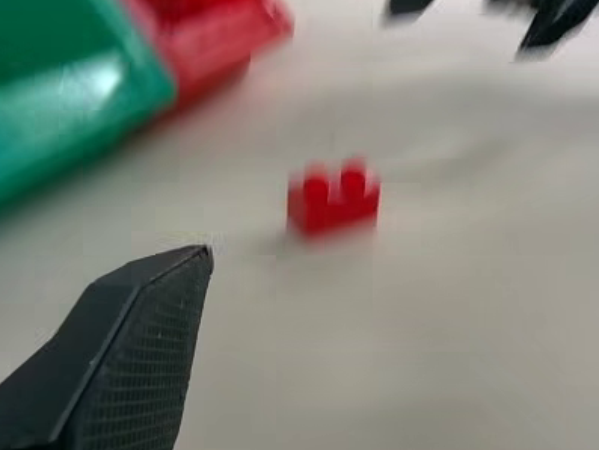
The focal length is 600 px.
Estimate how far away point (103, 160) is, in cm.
26.4
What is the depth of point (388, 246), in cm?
22.8
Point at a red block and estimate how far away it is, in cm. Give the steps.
Location: (328, 204)
Endpoints: (287, 207), (379, 192)
Size in pixels = √((379 − 287)² + (207 − 192)²) = 93 px
True size ≈ 3.5 cm
Depth = focal length × true size / size in pixels = 600 × 3.5 / 93 = 22.6 cm
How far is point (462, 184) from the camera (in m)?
0.274
